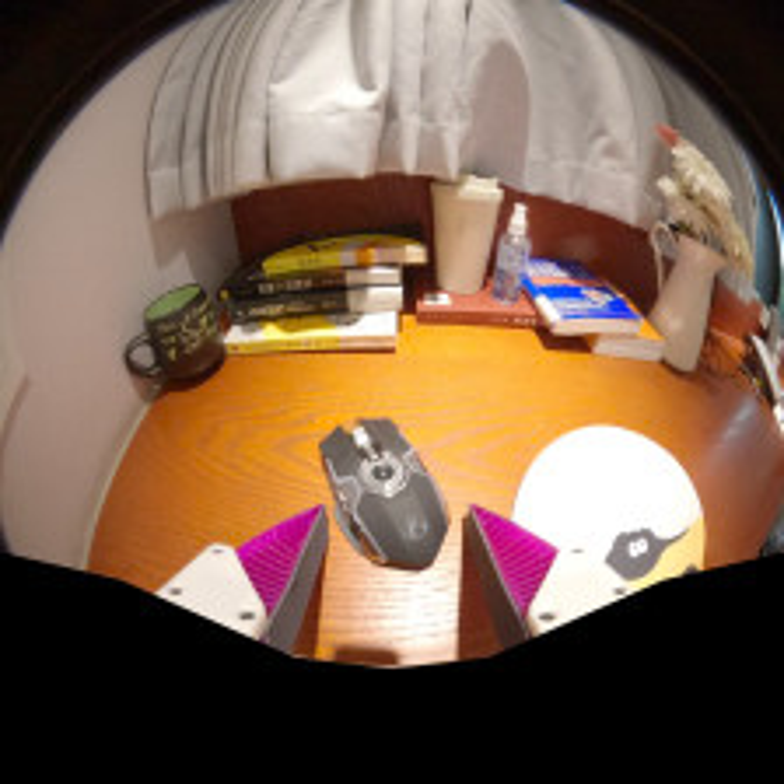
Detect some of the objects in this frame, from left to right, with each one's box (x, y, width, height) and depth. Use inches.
black mug: [126, 284, 98, 98]; 10.6 in
book: [217, 262, 185, 39]; 13.8 in
book: [224, 312, 175, 42]; 13.1 in
book: [228, 287, 174, 39]; 13.5 in
book: [259, 234, 168, 42]; 13.7 in
black computer mouse: [318, 420, 130, 150]; 6.8 in
book: [416, 280, 126, 49]; 14.9 in
beige tumbler cup: [430, 175, 74, 119]; 12.3 in
clear spray bottle: [490, 203, 42, 101]; 13.0 in
book: [522, 259, 118, 77]; 13.7 in
book: [584, 318, 81, 42]; 12.6 in

